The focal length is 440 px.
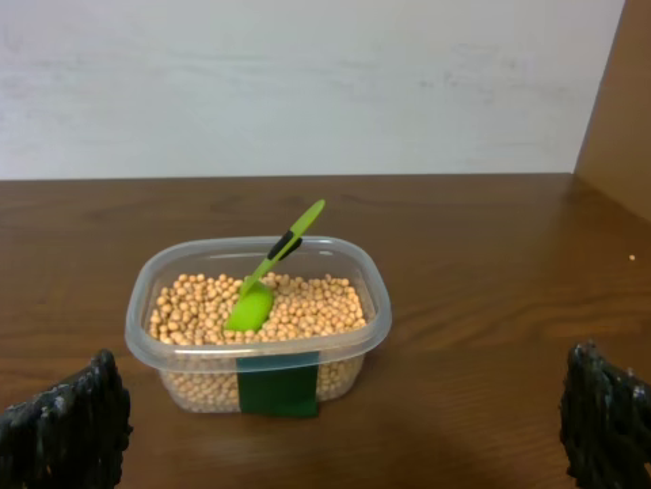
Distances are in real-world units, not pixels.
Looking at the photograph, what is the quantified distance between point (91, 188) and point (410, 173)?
0.435 m

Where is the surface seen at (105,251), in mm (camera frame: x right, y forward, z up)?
(-220, 444, -7)

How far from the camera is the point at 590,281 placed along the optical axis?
0.421 m

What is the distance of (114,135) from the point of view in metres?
0.557

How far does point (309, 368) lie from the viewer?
258 mm

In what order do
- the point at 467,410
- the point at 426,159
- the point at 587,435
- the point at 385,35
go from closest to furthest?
the point at 587,435 < the point at 467,410 < the point at 385,35 < the point at 426,159

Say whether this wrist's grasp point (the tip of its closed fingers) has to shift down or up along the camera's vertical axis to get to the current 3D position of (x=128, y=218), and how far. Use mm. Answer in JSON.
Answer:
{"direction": "up", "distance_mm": 65}

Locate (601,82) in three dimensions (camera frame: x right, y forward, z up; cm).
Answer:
(39.1, 60.6, 23.0)

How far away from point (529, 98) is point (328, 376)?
533mm

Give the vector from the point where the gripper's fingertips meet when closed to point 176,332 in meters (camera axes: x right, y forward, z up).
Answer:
(-0.092, 0.173, -0.018)

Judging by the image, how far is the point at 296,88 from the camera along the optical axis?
1.842 feet

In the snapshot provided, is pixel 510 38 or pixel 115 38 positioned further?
pixel 510 38

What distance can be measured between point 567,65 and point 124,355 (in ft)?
2.124

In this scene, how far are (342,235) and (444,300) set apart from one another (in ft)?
0.459

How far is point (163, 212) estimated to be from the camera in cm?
51.7

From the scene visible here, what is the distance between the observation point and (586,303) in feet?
1.285

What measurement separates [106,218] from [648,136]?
2.178 feet

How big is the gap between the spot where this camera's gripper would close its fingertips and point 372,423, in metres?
0.206

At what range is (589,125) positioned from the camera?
641 millimetres

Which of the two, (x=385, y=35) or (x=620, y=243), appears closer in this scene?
(x=620, y=243)

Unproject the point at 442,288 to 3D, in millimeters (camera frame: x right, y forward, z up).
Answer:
(109, 406, -41)

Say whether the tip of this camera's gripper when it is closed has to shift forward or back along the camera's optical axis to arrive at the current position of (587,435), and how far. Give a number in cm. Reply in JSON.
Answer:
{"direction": "back", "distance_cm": 1.8}

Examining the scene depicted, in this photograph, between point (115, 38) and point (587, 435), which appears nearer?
point (587, 435)

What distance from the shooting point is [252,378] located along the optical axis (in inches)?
10.17

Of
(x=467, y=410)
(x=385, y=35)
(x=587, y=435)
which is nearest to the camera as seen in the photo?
(x=587, y=435)

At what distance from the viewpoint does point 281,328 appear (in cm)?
29.4

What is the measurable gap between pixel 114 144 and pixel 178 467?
440mm
